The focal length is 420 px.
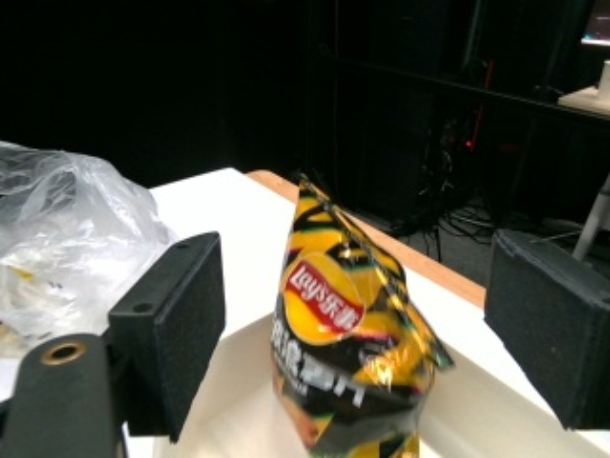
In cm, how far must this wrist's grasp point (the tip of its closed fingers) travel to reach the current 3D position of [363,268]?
13.2

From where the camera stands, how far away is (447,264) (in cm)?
170.7

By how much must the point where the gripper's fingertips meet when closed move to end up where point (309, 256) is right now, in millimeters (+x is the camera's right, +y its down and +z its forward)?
(-10, 12, 159)

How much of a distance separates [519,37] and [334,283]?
1.802 meters

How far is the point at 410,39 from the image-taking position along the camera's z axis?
1.470 meters

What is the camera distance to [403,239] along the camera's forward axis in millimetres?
1843

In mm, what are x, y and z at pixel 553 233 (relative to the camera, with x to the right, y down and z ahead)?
(1148, 22, 1857)

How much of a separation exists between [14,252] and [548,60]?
5.184ft

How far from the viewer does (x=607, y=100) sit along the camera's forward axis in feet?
3.548

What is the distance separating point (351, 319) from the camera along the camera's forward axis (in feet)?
0.810

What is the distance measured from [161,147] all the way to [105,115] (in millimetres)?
205

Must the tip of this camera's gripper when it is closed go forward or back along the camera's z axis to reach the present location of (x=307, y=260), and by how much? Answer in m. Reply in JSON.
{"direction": "forward", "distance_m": 0.160}

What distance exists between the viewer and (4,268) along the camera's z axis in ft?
1.082

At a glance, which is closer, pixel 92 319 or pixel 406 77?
pixel 92 319

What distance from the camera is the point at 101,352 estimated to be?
0.063 meters

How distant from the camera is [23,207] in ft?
1.556

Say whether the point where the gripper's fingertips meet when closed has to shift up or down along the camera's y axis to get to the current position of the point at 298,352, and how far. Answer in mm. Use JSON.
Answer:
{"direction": "down", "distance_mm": 71}

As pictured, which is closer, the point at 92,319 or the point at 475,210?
the point at 92,319

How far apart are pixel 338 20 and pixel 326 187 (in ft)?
2.125

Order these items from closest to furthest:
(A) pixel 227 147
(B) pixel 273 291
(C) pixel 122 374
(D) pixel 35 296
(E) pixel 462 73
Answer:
(C) pixel 122 374 → (D) pixel 35 296 → (B) pixel 273 291 → (A) pixel 227 147 → (E) pixel 462 73

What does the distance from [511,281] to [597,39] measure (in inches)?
66.52

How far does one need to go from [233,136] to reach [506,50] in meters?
1.233

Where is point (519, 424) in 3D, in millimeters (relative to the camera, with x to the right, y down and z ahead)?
(150, 137, 282)

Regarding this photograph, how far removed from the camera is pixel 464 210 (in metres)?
2.091

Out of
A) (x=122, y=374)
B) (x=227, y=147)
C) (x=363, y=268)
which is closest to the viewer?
(x=122, y=374)

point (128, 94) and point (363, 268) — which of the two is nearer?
point (363, 268)

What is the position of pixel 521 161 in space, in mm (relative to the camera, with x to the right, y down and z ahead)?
(827, -259, 1545)
